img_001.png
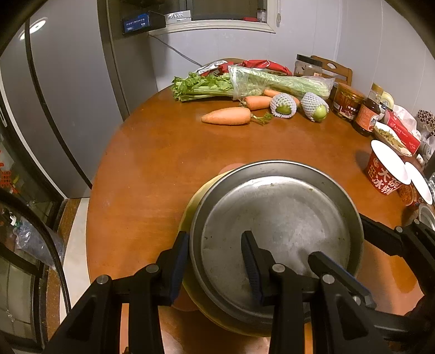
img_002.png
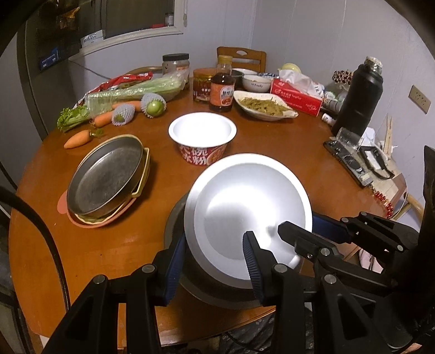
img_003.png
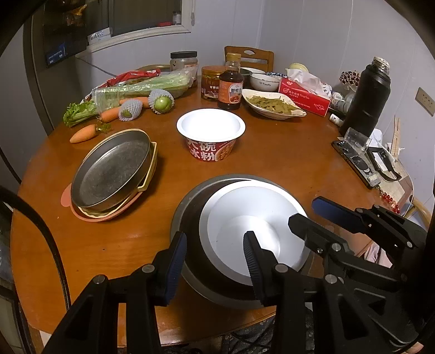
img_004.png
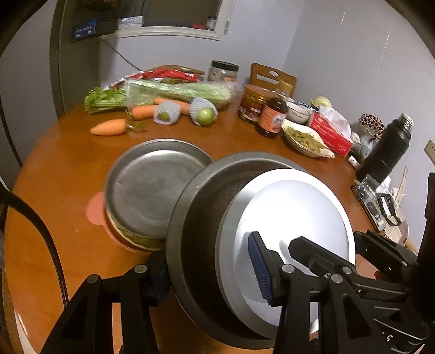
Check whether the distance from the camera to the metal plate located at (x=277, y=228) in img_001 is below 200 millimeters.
Yes
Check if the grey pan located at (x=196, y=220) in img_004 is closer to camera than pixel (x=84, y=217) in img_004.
Yes
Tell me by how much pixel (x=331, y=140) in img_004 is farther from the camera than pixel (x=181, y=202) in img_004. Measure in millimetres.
Relative to pixel (x=181, y=202) in img_004, pixel (x=331, y=140) in img_004 is further back by 385 millimeters.
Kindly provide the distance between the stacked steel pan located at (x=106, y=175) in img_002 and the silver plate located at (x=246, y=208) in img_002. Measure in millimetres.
Straight-line distance, the stacked steel pan located at (x=106, y=175) in img_002 to the silver plate located at (x=246, y=208) in img_002: 204 millimeters.
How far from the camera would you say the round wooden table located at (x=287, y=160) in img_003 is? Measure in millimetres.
The z-distance from the camera to the round wooden table located at (x=287, y=160) in img_003 is 300 millimeters.
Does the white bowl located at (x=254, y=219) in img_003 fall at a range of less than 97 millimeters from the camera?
No
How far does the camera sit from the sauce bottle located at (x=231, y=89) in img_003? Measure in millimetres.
The camera sees the sauce bottle located at (x=231, y=89) in img_003 at a depth of 377 millimeters.
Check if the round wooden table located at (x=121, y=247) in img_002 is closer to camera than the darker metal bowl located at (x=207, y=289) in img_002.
No
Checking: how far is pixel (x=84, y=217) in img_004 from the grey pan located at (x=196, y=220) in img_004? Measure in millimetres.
The distance separating pixel (x=84, y=217) in img_004 and the grey pan located at (x=196, y=220) in img_004 is roughly 178 millimeters.
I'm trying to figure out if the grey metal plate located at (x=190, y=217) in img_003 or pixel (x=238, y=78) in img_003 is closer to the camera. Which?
In the comparison between the grey metal plate located at (x=190, y=217) in img_003 and pixel (x=238, y=78) in img_003, the closer to the camera is the grey metal plate located at (x=190, y=217) in img_003.
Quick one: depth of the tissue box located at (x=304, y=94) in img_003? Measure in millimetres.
The depth of the tissue box located at (x=304, y=94) in img_003 is 455 millimeters.
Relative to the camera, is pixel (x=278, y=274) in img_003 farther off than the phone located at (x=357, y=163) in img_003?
No
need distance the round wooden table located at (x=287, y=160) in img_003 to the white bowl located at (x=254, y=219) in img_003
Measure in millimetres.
The white bowl located at (x=254, y=219) in img_003 lies at a distance from the round wooden table located at (x=287, y=160) in img_003 of about 160 millimeters.
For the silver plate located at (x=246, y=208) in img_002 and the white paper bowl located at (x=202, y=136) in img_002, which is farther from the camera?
Looking at the silver plate located at (x=246, y=208) in img_002 and the white paper bowl located at (x=202, y=136) in img_002, the one further back is the white paper bowl.
